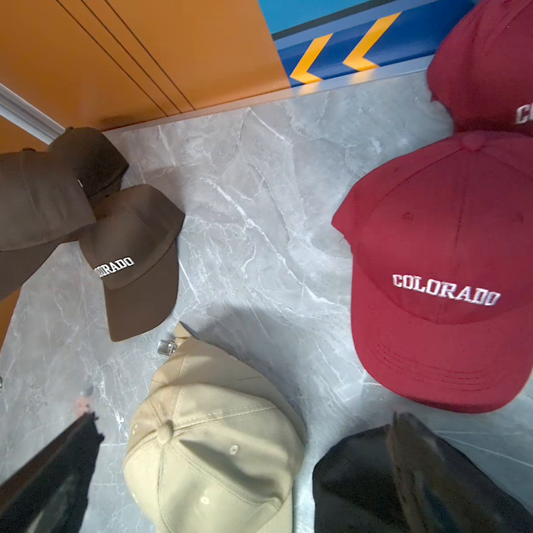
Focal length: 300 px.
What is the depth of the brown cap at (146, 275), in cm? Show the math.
Physical size ~ 19.2 cm
Edge pixels: (119, 192), (162, 320)
Size in the image = sqrt((162 - 119)**2 + (320 - 192)**2) = 135 px
Distance = focal length * physical size / size in the image = 300 * 19.2 / 135 = 42.7 cm
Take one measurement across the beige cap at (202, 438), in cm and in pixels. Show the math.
Physical size ~ 18.0 cm
Edge pixels: (131, 428), (303, 453)
Size in the image = sqrt((303 - 131)**2 + (453 - 428)**2) = 174 px
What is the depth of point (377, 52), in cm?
42.6
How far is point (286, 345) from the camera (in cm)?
37.5
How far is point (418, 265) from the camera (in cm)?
25.4
